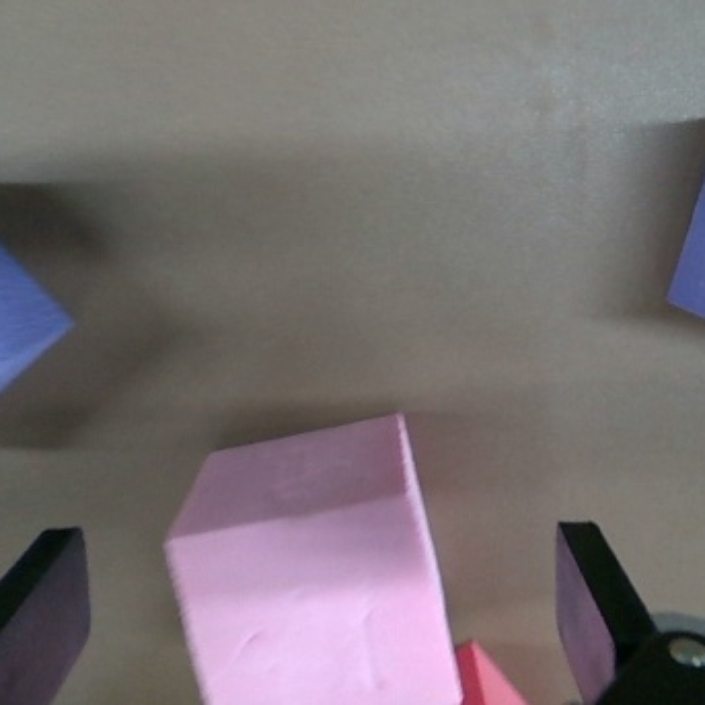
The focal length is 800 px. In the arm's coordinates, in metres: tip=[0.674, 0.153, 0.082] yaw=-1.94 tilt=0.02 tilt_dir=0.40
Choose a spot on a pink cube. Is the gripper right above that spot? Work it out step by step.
Pink cube: at (299, 549)
Spot straight below the gripper: (340, 420)
Error right in the image ~ -0.008 m
Error up in the image ~ -0.016 m
Image right, in the arm's axes = (cos(yaw), sin(yaw)) = (cos(-1.94), sin(-1.94)) = (-0.361, -0.933)
Image up, in the arm's axes = (-sin(yaw), cos(yaw)) = (0.933, -0.361)
Move = error right * image right + error up * image up = -0.008 * (-0.361, -0.933) + (-0.016) * (0.933, -0.361) = (-0.012, 0.013) m
New position = tip + move = (0.674, 0.153) + (-0.012, 0.013) = (0.662, 0.166) m
Distance to move = sqrt((-0.012)**2 + 0.013**2) = 0.018 m
Lined up (within 0.02 m)? 0.018 < 0.02, so yes
